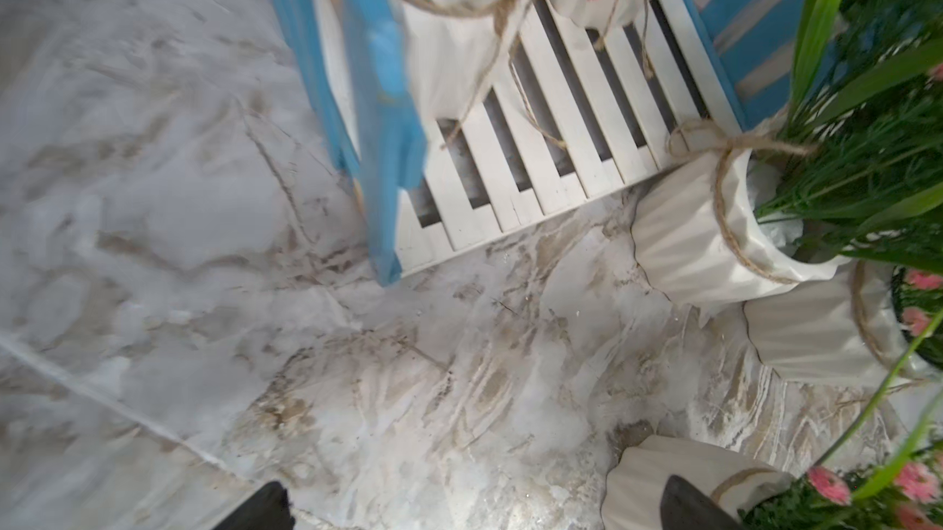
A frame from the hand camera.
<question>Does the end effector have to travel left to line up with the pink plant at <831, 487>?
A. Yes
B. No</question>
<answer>B</answer>
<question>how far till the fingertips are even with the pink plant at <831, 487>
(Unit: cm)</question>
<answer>1.1 cm</answer>
